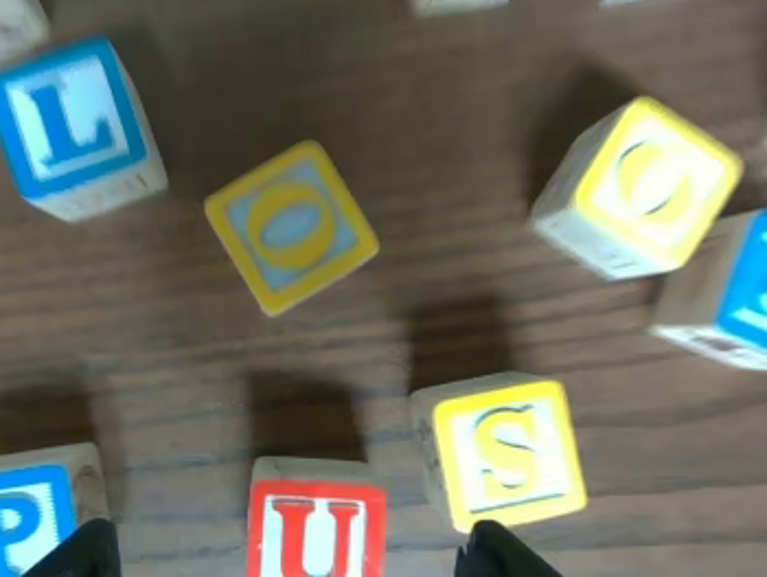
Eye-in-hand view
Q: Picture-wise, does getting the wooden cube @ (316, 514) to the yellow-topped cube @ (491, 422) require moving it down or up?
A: Up
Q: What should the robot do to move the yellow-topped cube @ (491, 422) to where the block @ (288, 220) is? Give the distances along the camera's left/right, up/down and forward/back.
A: Left 4.5 cm, up 4.5 cm, forward 0.1 cm
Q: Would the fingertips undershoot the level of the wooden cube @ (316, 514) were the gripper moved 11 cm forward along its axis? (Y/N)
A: N
